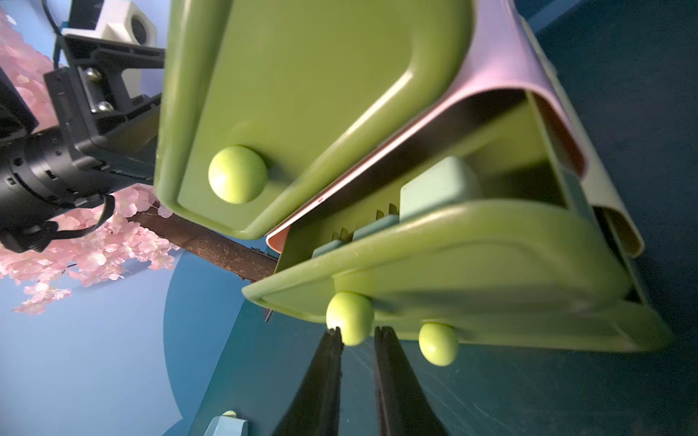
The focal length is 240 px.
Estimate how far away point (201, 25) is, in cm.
6.5
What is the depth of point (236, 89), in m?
0.079
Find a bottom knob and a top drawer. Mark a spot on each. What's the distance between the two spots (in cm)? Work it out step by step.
Bottom knob: pixel (438, 343), depth ≈ 13.9 cm
Top drawer: pixel (302, 113), depth ≈ 8.2 cm
Difference across the image ≈ 12.1 cm
Depth difference = 13.9 - 8.2 = 5.7 cm
Total distance = sqrt(difference across the image^2 + depth difference^2) = sqrt(12.1^2 + 5.7^2) = 13.4 cm
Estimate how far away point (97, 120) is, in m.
0.142
